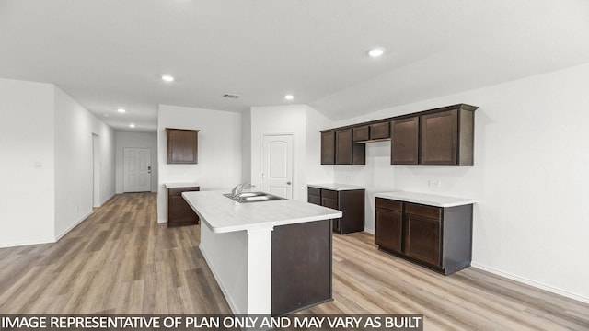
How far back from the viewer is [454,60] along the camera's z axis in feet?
9.22

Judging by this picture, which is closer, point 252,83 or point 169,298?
point 169,298

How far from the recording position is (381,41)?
8.27 ft

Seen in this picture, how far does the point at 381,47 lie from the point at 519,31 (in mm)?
1125

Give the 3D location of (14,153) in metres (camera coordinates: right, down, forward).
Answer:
(-4.12, -0.18, 3.82)

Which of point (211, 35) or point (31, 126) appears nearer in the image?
point (211, 35)

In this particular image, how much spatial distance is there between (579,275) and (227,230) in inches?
130

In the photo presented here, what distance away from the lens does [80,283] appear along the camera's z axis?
2686 millimetres

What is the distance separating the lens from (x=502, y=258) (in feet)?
9.78

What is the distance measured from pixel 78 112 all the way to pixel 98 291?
433 cm

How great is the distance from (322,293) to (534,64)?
3062mm

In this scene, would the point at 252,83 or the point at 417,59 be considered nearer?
the point at 417,59

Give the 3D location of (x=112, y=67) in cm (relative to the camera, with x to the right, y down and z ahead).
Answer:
(-227, -122, 324)

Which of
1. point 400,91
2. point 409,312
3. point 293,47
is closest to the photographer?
point 409,312

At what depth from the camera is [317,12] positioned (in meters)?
2.06

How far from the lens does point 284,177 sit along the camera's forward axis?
17.8 feet

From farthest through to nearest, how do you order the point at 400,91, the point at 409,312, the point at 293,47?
1. the point at 400,91
2. the point at 293,47
3. the point at 409,312

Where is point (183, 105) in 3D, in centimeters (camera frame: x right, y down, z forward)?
(-230, -125, 539)

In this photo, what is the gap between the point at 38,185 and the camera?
3.94 metres

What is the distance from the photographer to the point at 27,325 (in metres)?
2.02

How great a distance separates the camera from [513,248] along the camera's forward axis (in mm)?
2906

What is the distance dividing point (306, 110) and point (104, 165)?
667 centimetres

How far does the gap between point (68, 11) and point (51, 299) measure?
251 cm
